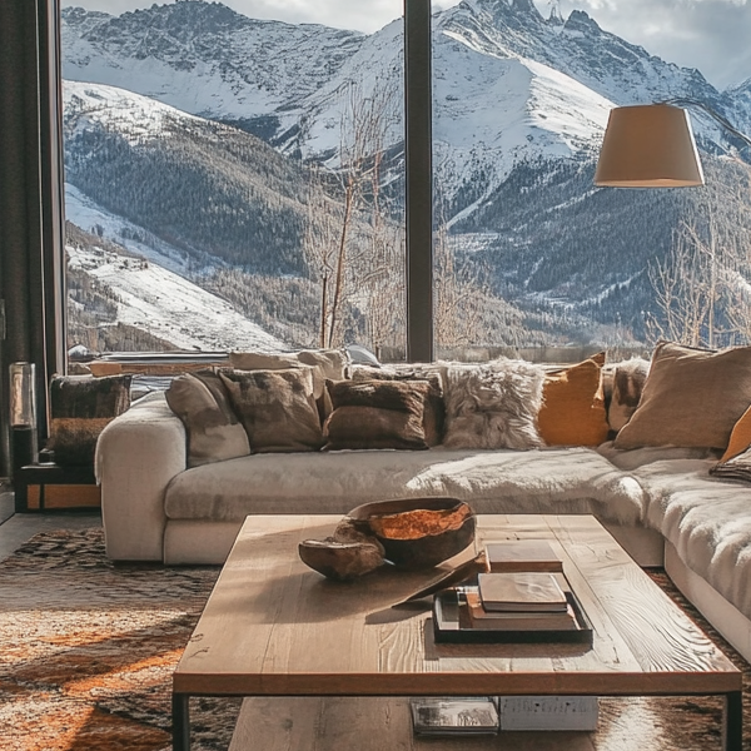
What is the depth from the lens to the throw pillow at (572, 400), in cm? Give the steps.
Edges: (597, 353), (596, 446)
True size parallel to the image plane: about 38.3 cm
Size in the image = sqrt((597 - 596)^2 + (446 - 353)^2) = 93 px
Focal length: about 1150 px
Distance from the camera = focal length * true size / size in the image = 1150 * 38.3 / 93 = 473.6 cm
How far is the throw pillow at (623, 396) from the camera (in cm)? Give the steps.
Edges: (638, 357), (614, 434)
True size parallel to the image plane: about 33.4 cm
Size in the image = sqrt((638 - 614)^2 + (434 - 357)^2) = 81 px
Distance from the camera = focal length * true size / size in the image = 1150 * 33.4 / 81 = 474.2 cm
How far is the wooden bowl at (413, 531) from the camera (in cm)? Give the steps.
Edges: (348, 530), (473, 515)
True size parallel to the image plane: about 29.8 cm
Size in the image = sqrt((473 - 348)^2 + (530 - 515)^2) = 126 px
Distance from the camera = focal length * true size / size in the image = 1150 * 29.8 / 126 = 272.0 cm
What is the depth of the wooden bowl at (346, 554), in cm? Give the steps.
Edges: (311, 568), (373, 538)
True size parallel to the image plane: about 15.6 cm
Size in the image = sqrt((373 - 311)^2 + (568 - 538)^2) = 69 px
Distance from the camera = focal length * true size / size in the image = 1150 * 15.6 / 69 = 260.0 cm
